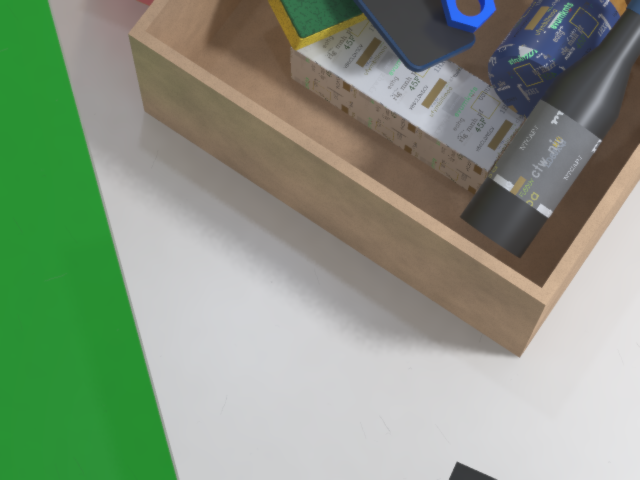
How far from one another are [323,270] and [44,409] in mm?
884

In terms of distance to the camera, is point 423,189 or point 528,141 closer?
point 528,141

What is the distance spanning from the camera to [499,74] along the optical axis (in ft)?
5.04

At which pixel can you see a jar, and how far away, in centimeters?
(547,47), 150.3 centimeters

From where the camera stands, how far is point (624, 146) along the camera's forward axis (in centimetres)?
163.7

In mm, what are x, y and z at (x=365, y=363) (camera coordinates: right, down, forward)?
(39, 106, 1577)

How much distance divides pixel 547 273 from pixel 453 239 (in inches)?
7.64

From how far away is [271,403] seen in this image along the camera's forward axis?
1.56 meters

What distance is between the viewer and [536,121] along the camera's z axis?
1464 millimetres

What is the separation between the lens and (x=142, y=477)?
2359 millimetres

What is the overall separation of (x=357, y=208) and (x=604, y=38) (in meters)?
0.24

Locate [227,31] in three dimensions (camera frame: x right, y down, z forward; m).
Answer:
(-0.084, -0.189, 1.665)

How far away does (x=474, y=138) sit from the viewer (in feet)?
5.12

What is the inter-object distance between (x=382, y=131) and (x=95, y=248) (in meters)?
0.91

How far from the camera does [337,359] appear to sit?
1577 mm

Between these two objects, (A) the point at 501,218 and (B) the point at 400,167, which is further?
(B) the point at 400,167

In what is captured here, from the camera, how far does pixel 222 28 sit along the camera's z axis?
1666 mm
